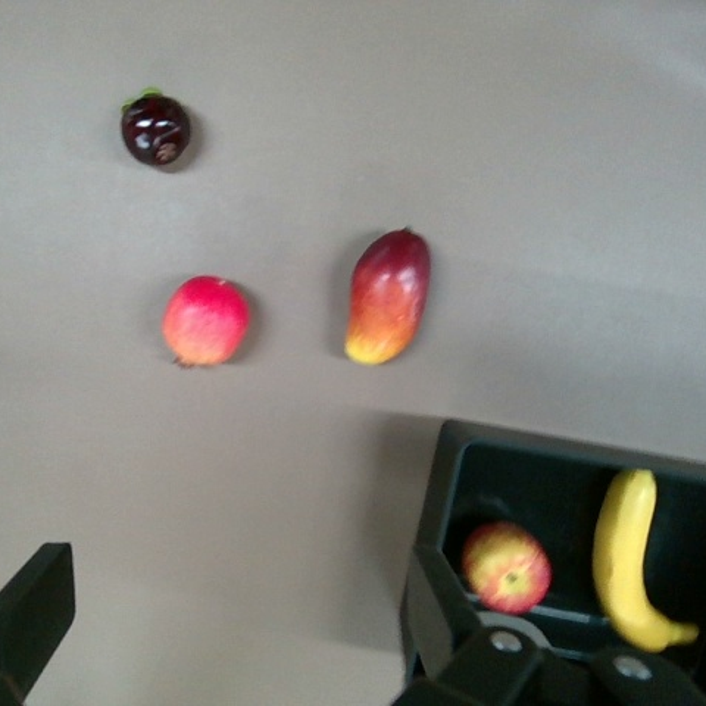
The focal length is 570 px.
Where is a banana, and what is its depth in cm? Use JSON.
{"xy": [627, 514], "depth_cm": 51.7}
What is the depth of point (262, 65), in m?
0.52
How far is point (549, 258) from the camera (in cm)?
52.4
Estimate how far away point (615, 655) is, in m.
0.10
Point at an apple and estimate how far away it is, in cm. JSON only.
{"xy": [505, 565], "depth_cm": 50.1}
